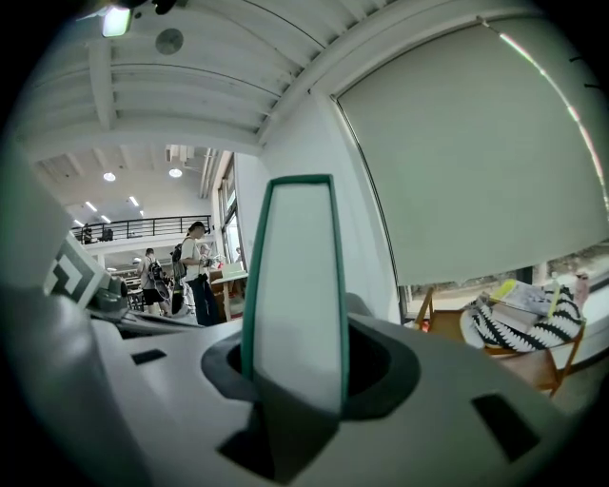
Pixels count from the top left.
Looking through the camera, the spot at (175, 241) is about 5.08 meters away.
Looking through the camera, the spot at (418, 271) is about 0.81 meters away.
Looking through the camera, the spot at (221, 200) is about 5.57 meters away.
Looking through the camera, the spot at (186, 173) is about 5.47 meters away.
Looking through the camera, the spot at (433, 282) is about 0.74 meters away.
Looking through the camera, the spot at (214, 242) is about 5.78 meters away.
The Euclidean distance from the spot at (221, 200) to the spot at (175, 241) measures 2.83 meters.
